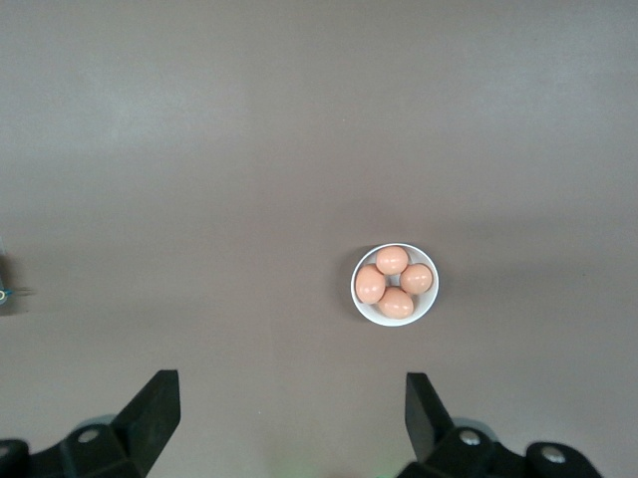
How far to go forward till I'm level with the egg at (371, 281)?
Estimated 13.8in.
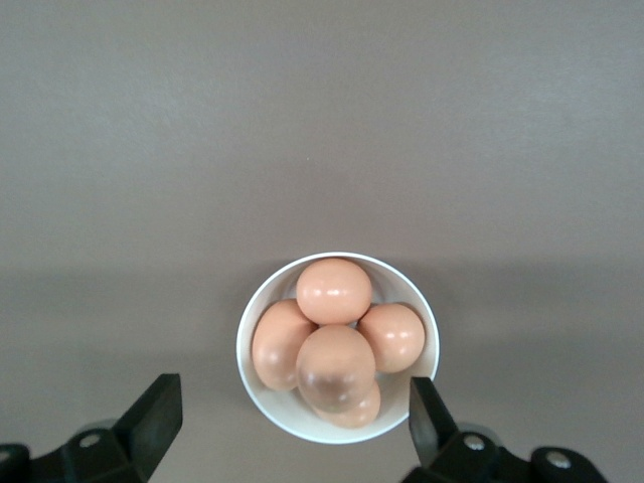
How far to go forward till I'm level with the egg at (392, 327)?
Estimated 2.3in.
